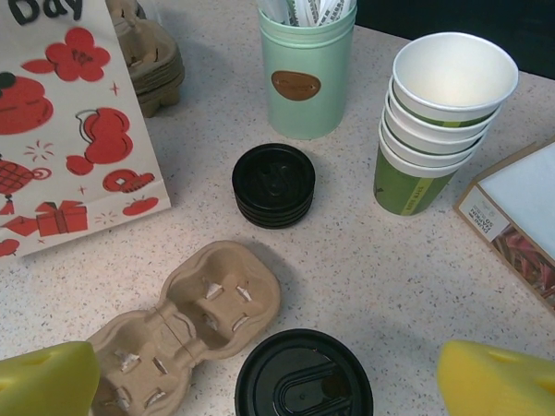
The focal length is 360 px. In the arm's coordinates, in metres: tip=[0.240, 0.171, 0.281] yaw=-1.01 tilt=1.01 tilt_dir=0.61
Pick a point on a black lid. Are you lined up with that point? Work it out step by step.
Black lid: pixel (303, 391)
Going straight down, the gripper lands at: (285, 409)
Offset right in the image ≈ 0.011 m
Offset up in the image ≈ 0.011 m
Image right, in the arm's axes = (cos(yaw), sin(yaw)) = (cos(-1.01), sin(-1.01)) = (0.532, -0.847)
Image up, in the arm's axes = (-sin(yaw), cos(yaw)) = (0.847, 0.532)
Move = offset right × image right + offset up × image up = 0.011 × (0.532, -0.847) + 0.011 × (0.847, 0.532) = (0.015, -0.003) m
Goal = tip + move = (0.240, 0.171) + (0.015, -0.003) = (0.255, 0.168) m
Length of the move = √(0.015² + (-0.003)²) = 0.015 m
Lined up (within 0.02 m)? 0.015 < 0.02, so yes
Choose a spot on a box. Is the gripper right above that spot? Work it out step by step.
Box: pixel (506, 205)
Going straight down, the gripper lands at: (285, 409)
Offset right in the image ≈ 0.231 m
Offset up in the image ≈ 0.191 m
Image right, in the arm's axes = (cos(yaw), sin(yaw)) = (cos(-1.01), sin(-1.01)) = (0.532, -0.847)
Image up, in the arm's axes = (-sin(yaw), cos(yaw)) = (0.847, 0.532)
Move = offset right × image right + offset up × image up = 0.231 × (0.532, -0.847) + 0.191 × (0.847, 0.532) = (0.285, -0.094) m
Goal = tip + move = (0.240, 0.171) + (0.285, -0.094) = (0.525, 0.077) m
Length of the move = √(0.285² + (-0.094)²) = 0.300 m
Lined up (within 0.02 m)? 0.300 ≥ 0.02, so no
